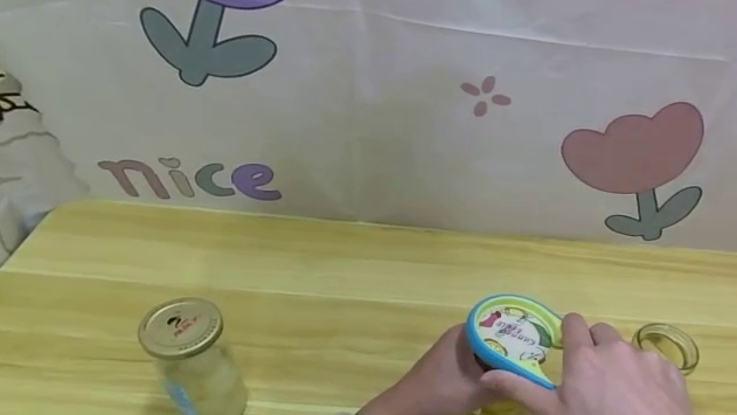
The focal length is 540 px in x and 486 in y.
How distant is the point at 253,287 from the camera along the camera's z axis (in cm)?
60.7

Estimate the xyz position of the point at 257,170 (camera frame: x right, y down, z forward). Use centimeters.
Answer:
(-12.5, -4.6, 64.8)

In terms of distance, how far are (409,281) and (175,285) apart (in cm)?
25.3

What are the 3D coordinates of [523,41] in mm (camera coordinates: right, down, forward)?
(137, -164, 476)

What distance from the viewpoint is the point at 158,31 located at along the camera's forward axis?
0.522 meters

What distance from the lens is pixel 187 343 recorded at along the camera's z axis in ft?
1.287

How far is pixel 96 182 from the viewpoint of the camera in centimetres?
69.2

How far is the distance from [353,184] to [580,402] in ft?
1.267

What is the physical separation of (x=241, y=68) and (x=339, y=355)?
1.047 feet

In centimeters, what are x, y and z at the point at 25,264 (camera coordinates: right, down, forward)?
(-36.3, 7.0, 63.2)

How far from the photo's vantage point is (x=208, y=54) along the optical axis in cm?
53.2

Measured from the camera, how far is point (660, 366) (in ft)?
1.110

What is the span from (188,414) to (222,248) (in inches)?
9.84

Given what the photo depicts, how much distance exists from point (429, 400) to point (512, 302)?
111 millimetres

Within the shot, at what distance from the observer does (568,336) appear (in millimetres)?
375

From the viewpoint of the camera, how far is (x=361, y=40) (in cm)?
49.9

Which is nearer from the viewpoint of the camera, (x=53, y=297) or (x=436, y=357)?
(x=436, y=357)

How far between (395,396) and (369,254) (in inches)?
9.30

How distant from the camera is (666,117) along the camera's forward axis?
526 millimetres
